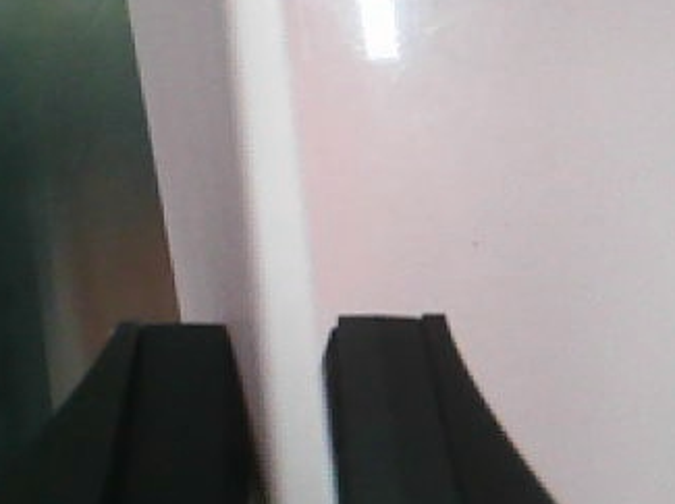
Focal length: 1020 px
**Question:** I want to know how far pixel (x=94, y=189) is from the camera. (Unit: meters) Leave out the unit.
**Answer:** 0.303

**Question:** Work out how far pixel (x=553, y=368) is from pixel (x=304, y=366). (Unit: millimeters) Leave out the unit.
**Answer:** 111

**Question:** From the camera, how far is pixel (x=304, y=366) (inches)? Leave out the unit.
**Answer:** 3.8

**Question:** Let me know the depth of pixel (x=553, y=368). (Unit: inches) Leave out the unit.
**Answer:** 7.8

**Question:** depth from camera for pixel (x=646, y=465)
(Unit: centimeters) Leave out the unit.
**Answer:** 20.3

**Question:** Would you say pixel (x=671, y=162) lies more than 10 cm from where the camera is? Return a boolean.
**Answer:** True

